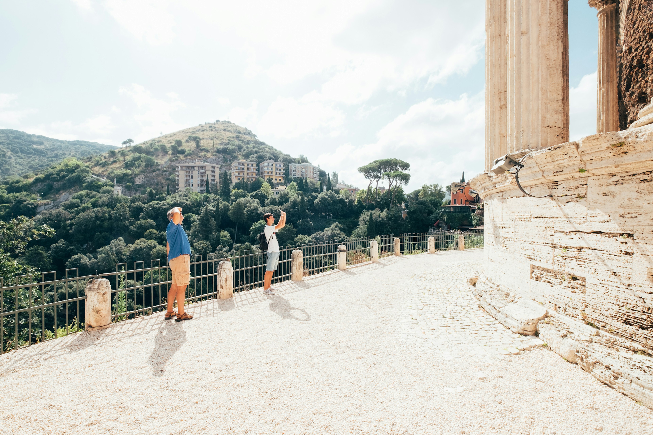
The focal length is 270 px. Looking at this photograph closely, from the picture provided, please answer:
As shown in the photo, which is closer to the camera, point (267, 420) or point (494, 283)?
point (267, 420)

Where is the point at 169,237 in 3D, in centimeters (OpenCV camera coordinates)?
(-255, 33, 447)

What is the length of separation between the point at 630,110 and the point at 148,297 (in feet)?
109

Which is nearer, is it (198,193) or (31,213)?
(31,213)

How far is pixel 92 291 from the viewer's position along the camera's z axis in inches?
160

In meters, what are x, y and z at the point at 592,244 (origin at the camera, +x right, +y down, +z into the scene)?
(3.00, 0.30, 3.10)

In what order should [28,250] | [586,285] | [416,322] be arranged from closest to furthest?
[586,285] → [416,322] → [28,250]

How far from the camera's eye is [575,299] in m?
3.30

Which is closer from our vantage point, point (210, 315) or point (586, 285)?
point (586, 285)

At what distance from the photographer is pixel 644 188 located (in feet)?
8.57

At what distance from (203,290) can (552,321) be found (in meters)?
31.9

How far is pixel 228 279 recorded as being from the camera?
19.5ft

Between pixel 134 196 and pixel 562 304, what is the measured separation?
247 ft

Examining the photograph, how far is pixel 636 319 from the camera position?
104 inches

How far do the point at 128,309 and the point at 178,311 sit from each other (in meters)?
18.3

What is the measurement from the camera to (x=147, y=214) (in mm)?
52812

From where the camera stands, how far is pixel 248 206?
2178 inches

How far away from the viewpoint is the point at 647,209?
2.59 m

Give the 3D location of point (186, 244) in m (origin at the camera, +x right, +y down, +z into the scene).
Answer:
(-2.36, 0.45, 4.62)

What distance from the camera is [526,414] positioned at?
2268mm

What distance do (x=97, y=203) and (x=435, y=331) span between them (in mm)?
64925

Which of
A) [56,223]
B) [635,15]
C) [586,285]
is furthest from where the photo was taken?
[56,223]

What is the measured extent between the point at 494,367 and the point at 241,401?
104 inches
